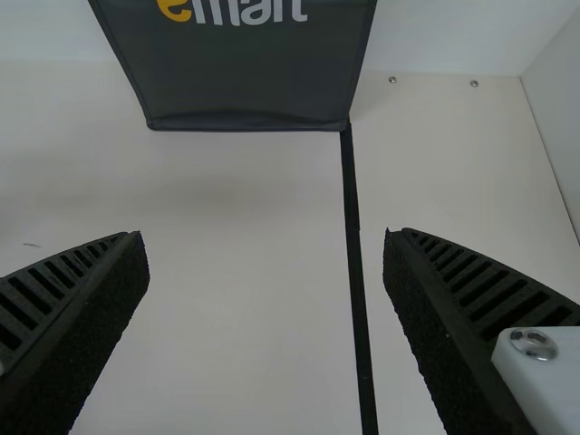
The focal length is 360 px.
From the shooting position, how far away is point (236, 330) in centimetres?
41.1

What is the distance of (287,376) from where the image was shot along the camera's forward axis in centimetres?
39.2

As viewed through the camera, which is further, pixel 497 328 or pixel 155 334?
pixel 155 334

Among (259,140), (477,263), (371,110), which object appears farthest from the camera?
(371,110)

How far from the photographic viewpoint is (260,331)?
41.1 cm

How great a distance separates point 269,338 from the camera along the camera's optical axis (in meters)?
0.41

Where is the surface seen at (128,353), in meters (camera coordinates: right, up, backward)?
(-0.181, -0.153, -0.394)

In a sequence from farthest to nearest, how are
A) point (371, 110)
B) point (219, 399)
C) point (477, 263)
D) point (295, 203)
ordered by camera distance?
point (371, 110) > point (295, 203) > point (219, 399) > point (477, 263)

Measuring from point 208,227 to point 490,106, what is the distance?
0.49 m

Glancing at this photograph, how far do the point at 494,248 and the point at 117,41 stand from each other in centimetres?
52.4

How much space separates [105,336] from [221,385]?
0.34 meters

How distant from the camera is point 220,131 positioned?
528 millimetres

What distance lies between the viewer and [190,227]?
0.46 meters

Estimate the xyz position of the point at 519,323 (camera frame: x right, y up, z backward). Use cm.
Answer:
(4.6, -2.2, -7.1)

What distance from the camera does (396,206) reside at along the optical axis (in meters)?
0.49

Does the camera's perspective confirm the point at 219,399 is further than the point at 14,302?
Yes

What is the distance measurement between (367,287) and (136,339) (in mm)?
277

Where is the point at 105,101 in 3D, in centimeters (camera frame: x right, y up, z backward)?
(-28.5, 17.9, -54.4)

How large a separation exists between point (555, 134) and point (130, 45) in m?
0.59

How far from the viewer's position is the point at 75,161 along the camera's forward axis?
497 mm

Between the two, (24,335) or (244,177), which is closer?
(24,335)

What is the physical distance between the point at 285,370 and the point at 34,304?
0.35m

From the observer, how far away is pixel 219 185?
49.1 centimetres
